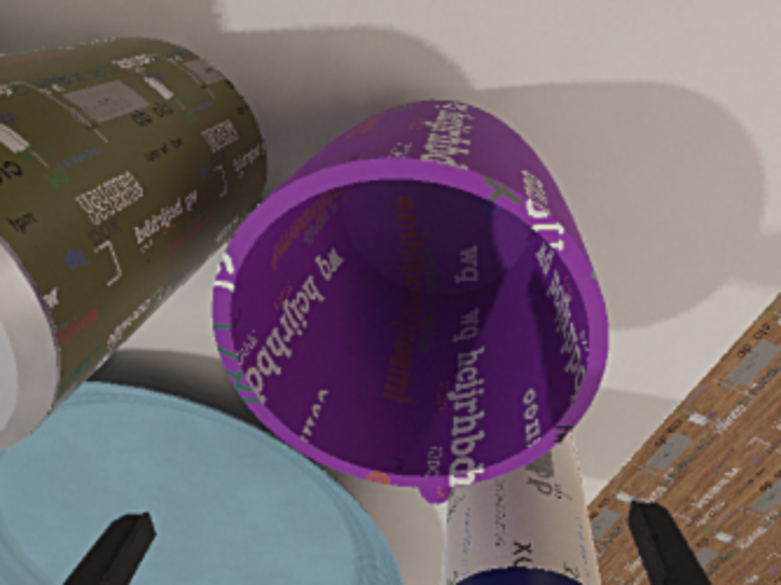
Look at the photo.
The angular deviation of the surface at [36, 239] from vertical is 0°.
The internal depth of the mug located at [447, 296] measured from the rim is 8.0 cm.
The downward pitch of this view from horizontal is 57°.
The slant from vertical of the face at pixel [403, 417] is 1°.
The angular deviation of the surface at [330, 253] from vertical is 7°.
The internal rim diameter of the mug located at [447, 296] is 7.9 cm.
